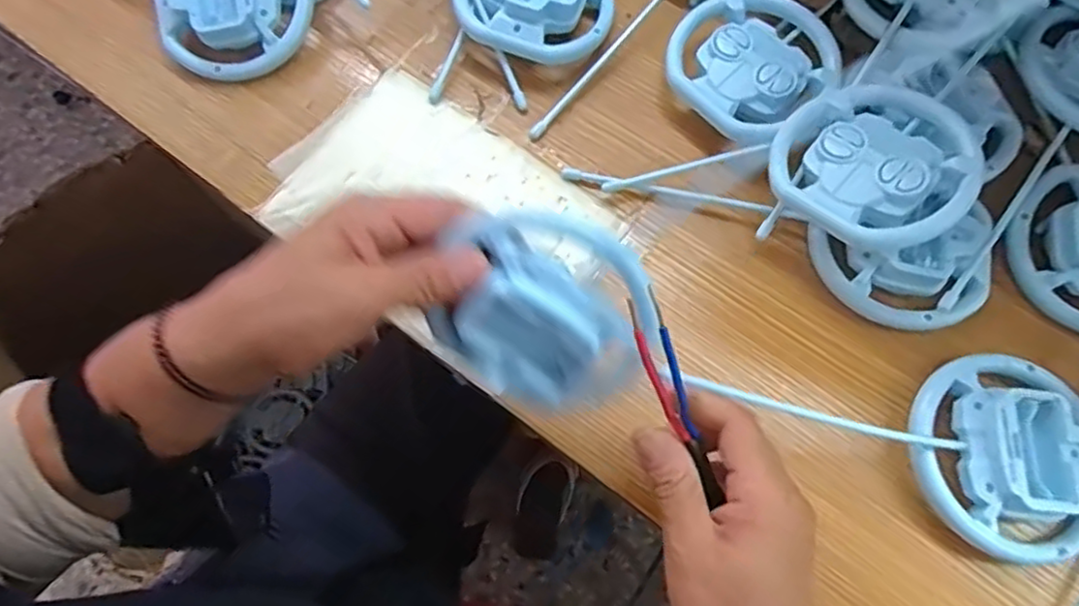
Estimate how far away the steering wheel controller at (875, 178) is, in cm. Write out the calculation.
Opposite edges: (767, 170), (985, 170)
Real size ≈ 12.2 cm
Size in pixels = 985 - 767 = 218 px
Focal length ≈ 680 px
Distance from the camera = focal length · real size / size in pixels = 680 · 12.2 / 218 = 38.1 cm
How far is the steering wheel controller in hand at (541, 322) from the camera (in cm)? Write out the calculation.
Opposite edges: (426, 313), (655, 312)
Real size ≈ 10.0 cm
Size in pixels = √((655 - 426)² + (313 - 312)²) = 229 px
Distance from the camera = focal length · real size / size in pixels = 680 · 10.0 / 229 = 29.7 cm
